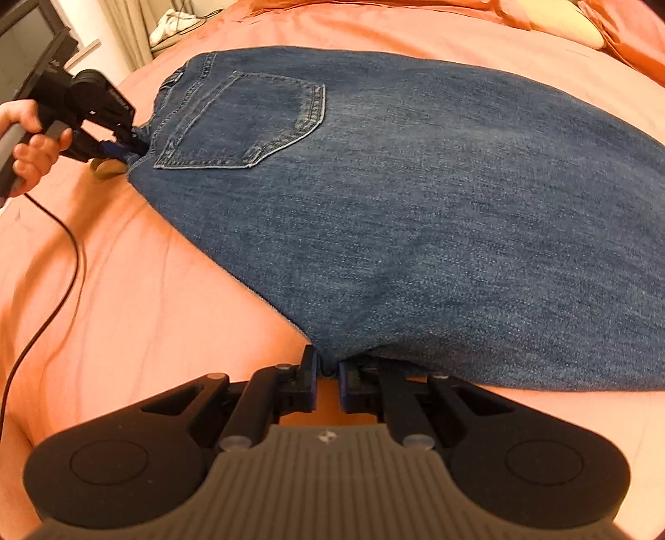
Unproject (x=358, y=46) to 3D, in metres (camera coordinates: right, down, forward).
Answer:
(0.036, -0.316, 0.329)

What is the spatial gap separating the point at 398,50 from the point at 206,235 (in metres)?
0.333

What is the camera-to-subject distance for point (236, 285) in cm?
18.0

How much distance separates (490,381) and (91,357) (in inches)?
10.91

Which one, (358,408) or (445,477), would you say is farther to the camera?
(358,408)

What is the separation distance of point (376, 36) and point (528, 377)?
0.455m

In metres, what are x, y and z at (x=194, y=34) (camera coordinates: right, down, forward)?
(-0.417, -0.750, 0.644)

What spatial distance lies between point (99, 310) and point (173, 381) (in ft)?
0.376

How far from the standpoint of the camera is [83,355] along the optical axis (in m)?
0.193

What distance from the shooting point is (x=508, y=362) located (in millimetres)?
119

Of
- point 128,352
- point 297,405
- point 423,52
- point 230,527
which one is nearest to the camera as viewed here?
point 230,527

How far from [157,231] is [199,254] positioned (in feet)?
0.215

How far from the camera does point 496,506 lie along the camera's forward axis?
3.6 centimetres

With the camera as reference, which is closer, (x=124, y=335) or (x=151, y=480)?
(x=151, y=480)

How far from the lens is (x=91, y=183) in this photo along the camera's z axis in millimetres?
311

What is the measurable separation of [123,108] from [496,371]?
0.376 m

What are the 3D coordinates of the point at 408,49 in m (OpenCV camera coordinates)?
(0.098, -0.294, 0.303)

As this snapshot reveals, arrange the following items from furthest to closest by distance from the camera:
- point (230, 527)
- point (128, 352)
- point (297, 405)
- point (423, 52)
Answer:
point (423, 52) → point (128, 352) → point (297, 405) → point (230, 527)

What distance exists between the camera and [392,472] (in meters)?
0.047

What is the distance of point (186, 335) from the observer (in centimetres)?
18.2

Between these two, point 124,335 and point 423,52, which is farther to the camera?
point 423,52

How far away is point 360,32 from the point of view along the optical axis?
35.8cm

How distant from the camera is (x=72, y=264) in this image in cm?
24.9
